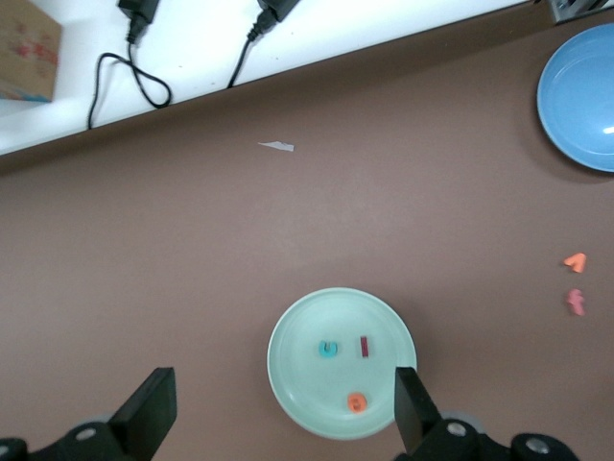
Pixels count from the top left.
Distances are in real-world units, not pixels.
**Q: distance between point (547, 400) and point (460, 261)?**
0.213 metres.

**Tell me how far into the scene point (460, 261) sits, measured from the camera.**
0.507 metres.

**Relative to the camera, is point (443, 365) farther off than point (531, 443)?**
Yes.

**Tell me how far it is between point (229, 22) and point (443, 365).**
0.581 metres.

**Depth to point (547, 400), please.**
0.486 metres.

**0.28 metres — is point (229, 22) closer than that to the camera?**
No.

